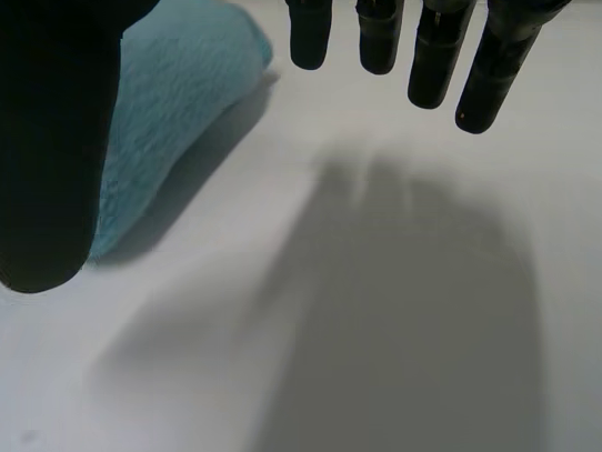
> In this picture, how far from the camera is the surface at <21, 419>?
7.1 inches
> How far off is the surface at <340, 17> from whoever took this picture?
19.3 inches
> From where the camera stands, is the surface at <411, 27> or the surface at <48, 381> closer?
the surface at <48, 381>
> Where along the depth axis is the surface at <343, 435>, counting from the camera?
6.7 inches
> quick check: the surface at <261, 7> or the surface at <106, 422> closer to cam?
the surface at <106, 422>
